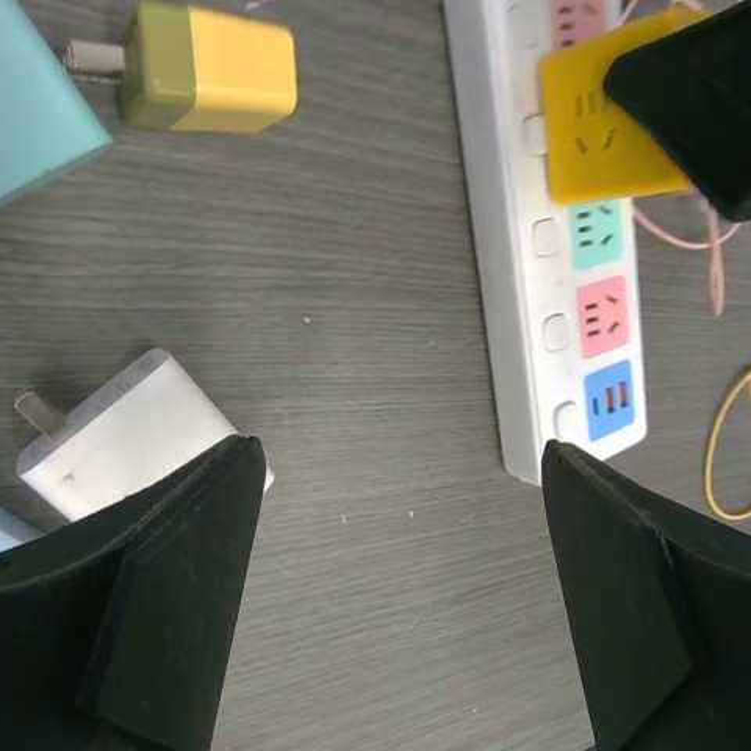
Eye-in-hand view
The long white socket strip at (571,390), compared to the white charger at (147,421), appears on the right side in the image.
The photo shows the long white socket strip at (571,390), relative to the yellow block adapter at (196,69), on the right.
The vertical direction in the picture that takes the long white socket strip at (571,390) to the yellow block adapter at (196,69) is up.
Camera depth of the yellow block adapter at (196,69) relative to the long white socket strip at (571,390): closer.
The vertical direction in the picture that takes the white charger at (147,421) to the yellow block adapter at (196,69) is up.
Pushing the white charger at (147,421) to the long white socket strip at (571,390) moves it, in depth from the camera, farther
